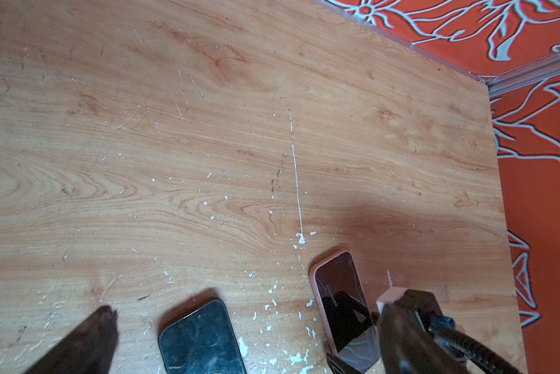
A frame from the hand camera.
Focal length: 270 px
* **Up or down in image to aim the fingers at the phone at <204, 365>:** Down.
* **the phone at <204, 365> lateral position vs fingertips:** Left: 0.039 meters.
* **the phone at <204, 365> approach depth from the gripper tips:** 0.099 meters.
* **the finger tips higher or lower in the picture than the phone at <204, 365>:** Higher.
